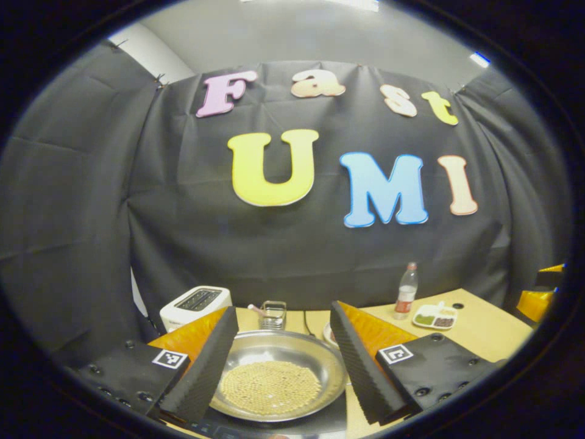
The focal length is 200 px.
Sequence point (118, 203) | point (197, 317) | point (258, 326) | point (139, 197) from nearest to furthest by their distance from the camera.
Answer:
point (197, 317)
point (258, 326)
point (118, 203)
point (139, 197)

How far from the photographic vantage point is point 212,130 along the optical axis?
718mm

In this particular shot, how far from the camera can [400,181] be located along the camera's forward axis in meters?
0.69

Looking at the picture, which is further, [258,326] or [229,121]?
[229,121]

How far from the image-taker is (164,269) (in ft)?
2.27

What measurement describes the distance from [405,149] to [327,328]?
848 millimetres

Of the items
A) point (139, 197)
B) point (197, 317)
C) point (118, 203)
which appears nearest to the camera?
point (197, 317)

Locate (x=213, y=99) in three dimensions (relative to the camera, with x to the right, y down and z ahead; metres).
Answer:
(-0.384, -0.703, 0.753)

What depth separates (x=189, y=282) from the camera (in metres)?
0.70

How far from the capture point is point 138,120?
678mm

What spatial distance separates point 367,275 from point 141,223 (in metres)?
1.00

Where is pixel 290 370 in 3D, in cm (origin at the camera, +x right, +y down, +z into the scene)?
(0.5, 37.0, 30.0)

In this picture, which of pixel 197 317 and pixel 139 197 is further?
pixel 139 197

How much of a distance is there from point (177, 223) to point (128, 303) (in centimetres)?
48.8

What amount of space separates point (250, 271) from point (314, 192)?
407 mm

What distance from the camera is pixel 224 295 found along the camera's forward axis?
0.50m

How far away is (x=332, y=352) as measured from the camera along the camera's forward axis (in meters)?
0.31

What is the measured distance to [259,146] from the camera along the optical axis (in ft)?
2.31

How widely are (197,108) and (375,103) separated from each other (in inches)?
34.10

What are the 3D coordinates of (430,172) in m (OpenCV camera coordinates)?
(0.623, -0.237, 0.689)

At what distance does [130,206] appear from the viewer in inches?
26.81

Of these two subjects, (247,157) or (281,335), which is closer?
(281,335)

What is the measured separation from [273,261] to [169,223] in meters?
0.46
